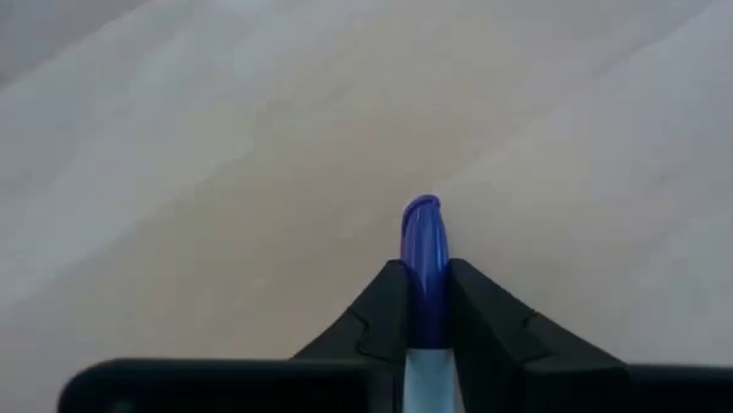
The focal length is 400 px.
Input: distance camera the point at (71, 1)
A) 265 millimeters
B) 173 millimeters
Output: B)
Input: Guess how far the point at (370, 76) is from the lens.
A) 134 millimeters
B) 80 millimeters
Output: A)
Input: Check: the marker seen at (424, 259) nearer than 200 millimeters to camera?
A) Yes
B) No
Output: A)
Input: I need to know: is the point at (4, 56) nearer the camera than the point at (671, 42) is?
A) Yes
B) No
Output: B)
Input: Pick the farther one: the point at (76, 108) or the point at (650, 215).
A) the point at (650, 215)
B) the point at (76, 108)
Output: B)
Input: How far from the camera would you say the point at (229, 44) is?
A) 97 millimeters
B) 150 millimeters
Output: B)
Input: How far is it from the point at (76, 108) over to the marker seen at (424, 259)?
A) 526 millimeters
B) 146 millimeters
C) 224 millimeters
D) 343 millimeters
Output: B)
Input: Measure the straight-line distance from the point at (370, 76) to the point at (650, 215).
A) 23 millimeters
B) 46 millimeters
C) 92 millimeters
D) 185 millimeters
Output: C)
